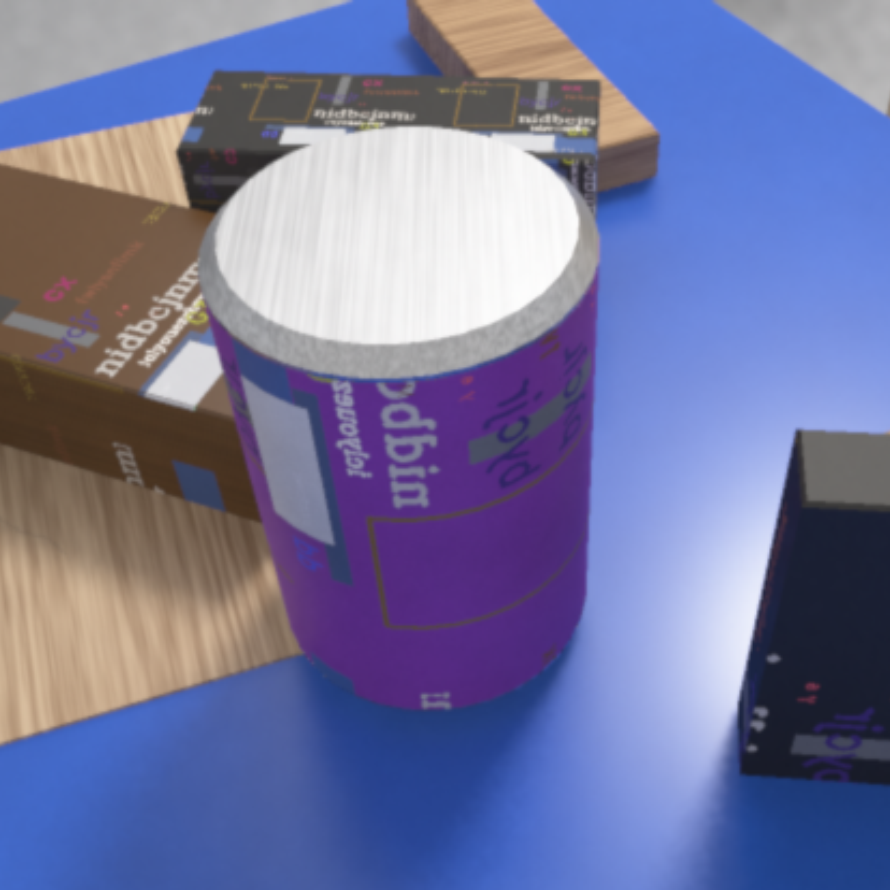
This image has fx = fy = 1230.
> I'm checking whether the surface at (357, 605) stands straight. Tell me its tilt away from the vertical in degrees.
0
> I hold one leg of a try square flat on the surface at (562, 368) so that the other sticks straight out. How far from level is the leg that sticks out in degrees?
0
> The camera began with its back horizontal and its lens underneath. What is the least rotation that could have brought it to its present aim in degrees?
45
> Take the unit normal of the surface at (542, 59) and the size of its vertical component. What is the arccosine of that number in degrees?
0
